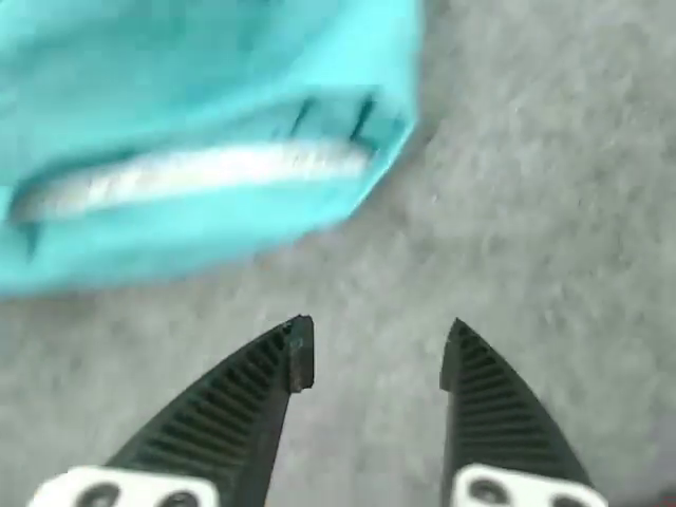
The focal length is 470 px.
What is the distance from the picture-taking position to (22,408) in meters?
0.209

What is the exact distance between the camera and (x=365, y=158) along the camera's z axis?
7.23 inches

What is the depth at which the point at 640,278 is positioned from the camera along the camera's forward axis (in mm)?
207

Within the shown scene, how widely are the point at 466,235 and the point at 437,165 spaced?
0.104ft

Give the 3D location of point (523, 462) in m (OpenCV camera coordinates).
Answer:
(0.030, 0.035, 0.081)

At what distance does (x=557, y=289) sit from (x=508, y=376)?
11.4cm

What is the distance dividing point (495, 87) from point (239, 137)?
0.099m

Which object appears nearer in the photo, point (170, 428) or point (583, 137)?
point (170, 428)

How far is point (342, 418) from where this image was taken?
0.219 m

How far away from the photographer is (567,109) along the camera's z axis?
18.4cm

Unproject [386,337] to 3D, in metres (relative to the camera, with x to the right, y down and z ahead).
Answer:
(0.017, 0.036, 0.208)

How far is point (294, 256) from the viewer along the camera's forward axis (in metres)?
0.195

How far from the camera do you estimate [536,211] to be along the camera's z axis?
0.195 metres

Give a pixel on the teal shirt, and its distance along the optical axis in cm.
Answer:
(191, 127), 17.7 cm

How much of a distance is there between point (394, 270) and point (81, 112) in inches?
5.17

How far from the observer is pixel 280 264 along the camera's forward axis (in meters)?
0.196

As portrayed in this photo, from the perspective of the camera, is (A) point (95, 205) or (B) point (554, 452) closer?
(B) point (554, 452)

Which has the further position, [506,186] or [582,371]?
[582,371]
